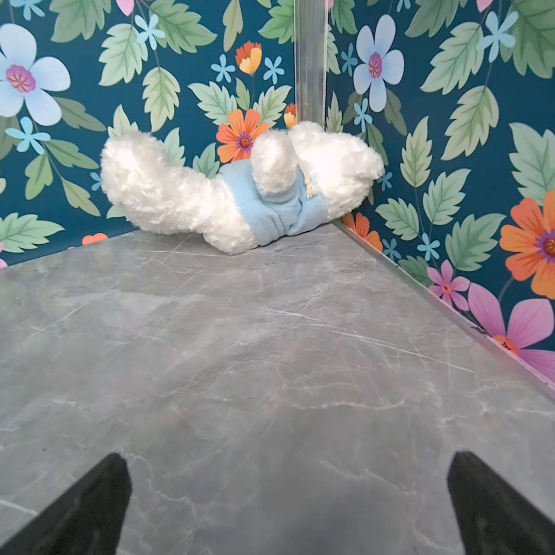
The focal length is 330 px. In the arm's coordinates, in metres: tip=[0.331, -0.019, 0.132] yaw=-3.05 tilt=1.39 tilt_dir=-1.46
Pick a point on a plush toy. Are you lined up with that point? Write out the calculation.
Plush toy: at (306, 175)
Going straight down, the gripper lands: below the picture
Offset right in the picture ≈ 0.021 m
Offset up in the picture ≈ 0.309 m
Picture right, in the arm's axes = (cos(yaw), sin(yaw)) = (cos(-3.05), sin(-3.05)) = (-0.996, -0.091)
Picture up, in the arm's axes = (-sin(yaw), cos(yaw)) = (0.091, -0.996)
Move = offset right × picture right + offset up × picture up = 0.021 × (-0.996, -0.091) + 0.309 × (0.091, -0.996) = (0.007, -0.310) m
New position = tip + move = (0.331, -0.019) + (0.007, -0.310) = (0.338, -0.329) m
Length of the move = √(0.007² + (-0.310)²) = 0.310 m
Lined up (within 0.02 m)? 0.310 ≥ 0.02, so no
